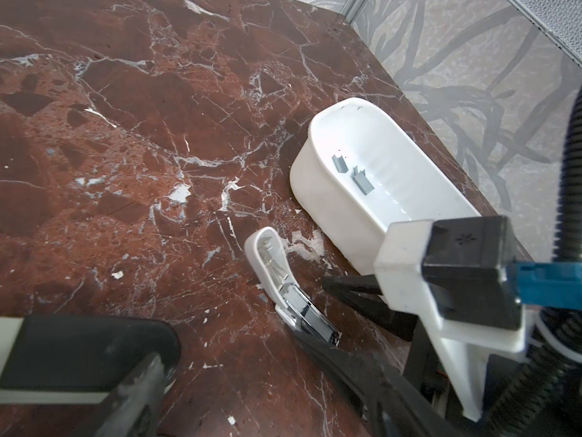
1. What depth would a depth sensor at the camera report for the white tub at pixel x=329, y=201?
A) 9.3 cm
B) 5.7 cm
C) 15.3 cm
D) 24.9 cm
D)
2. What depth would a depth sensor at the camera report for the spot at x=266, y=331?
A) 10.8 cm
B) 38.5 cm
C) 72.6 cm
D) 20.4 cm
D)
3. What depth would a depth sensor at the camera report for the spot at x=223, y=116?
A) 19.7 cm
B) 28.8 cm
B)
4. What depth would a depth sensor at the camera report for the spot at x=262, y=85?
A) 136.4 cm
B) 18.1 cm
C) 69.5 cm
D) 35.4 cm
D)
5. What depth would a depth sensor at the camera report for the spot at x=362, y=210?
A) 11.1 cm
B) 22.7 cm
B)
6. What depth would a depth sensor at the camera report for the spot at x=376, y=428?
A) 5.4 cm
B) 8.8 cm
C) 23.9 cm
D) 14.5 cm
B)
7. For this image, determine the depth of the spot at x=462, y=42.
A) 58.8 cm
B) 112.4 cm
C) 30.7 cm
A)
